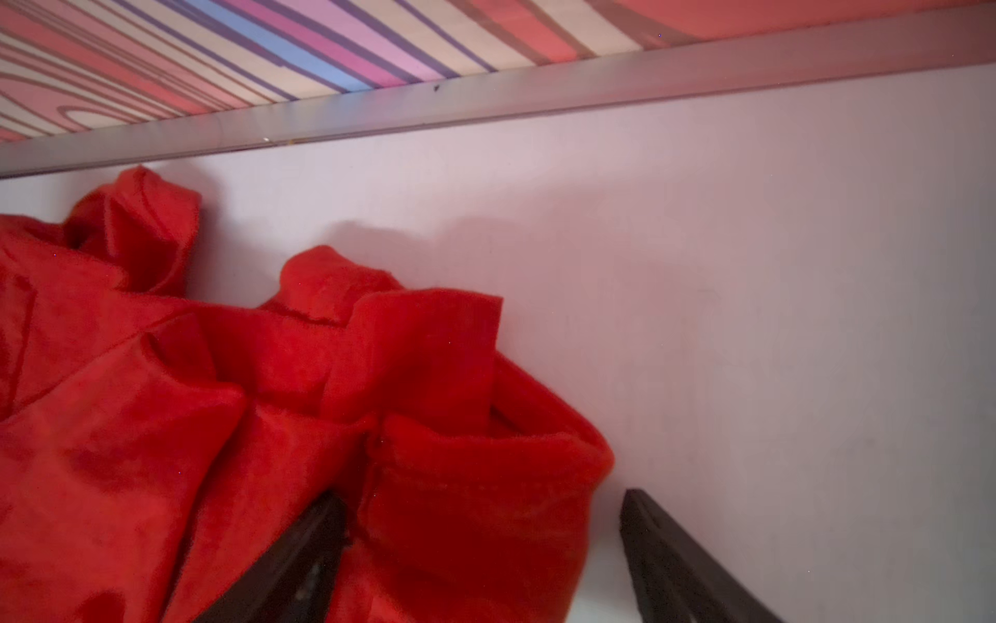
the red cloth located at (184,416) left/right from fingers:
Left: 3.1 inches.
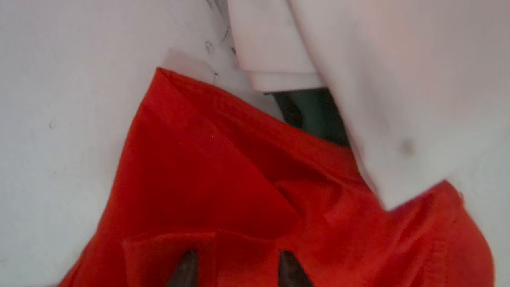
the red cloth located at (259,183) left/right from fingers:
Right: 0.5 inches.
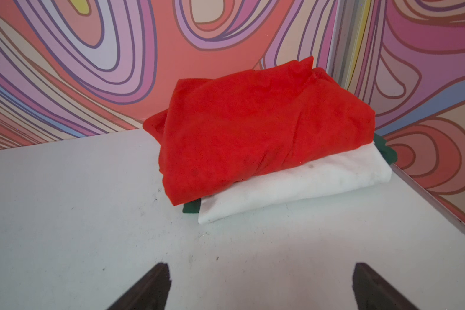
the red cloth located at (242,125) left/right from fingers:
Left: 0.6 inches.
